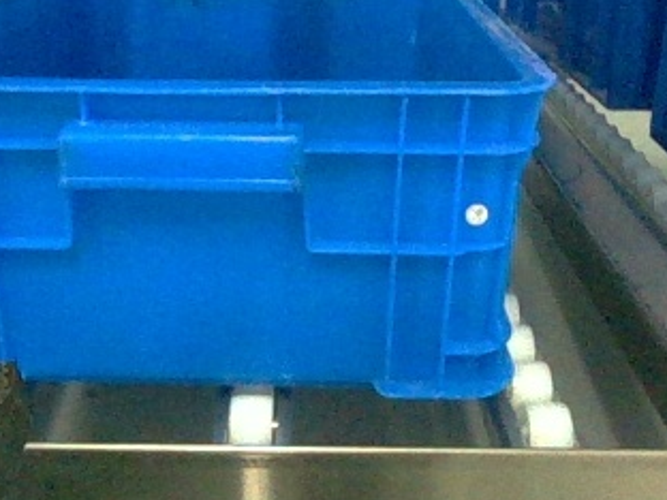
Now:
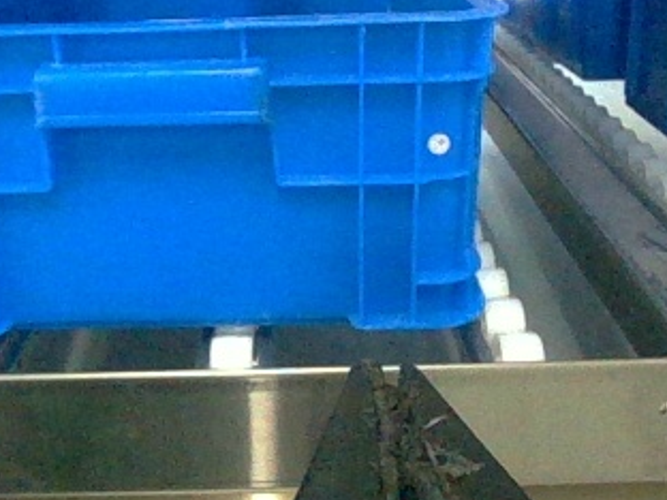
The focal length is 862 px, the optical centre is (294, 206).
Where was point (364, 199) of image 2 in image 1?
[396, 268]
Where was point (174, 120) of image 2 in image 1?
[204, 186]
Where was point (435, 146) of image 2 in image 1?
[472, 217]
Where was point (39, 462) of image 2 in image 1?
out of view
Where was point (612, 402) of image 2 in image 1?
[645, 491]
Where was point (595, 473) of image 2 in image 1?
out of view
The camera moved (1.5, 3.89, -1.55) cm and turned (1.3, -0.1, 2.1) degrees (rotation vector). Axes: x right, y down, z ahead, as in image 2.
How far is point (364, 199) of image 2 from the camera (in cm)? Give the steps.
Same point in image 1: (396, 268)
Lens distortion: small
Corrected for the turn = (396, 268) rotated by (-1.3, 0.1, -2.1) degrees = (400, 284)
Shift in y = 284 − 199 = 85 px
Pixels from centre = 284 − 206 = 78 px
Depth = (focal length × move down − pixels from centre × move ahead) ÷ shift = (862 × 3.89 − 78 × (-1.55)) ÷ 85 = (3353.18 − (-120.9)) ÷ 85 = 3474.08 ÷ 85 = 40.9 cm
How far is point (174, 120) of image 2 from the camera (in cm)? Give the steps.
Same point in image 1: (204, 186)
Lens distortion: small
Corrected for the turn = (204, 186) rotated by (-1.3, 0.1, -2.1) degrees = (205, 209)
Shift in y = 209 − 120 = 89 px
Pixels from centre = 209 − 206 = 3 px
Depth = (focal length × move down − pixels from centre × move ahead) ÷ shift = (862 × 3.89 − 3 × (-1.55)) ÷ 89 = (3353.18 − (-4.65)) ÷ 89 = 3357.83 ÷ 89 = 37.7 cm
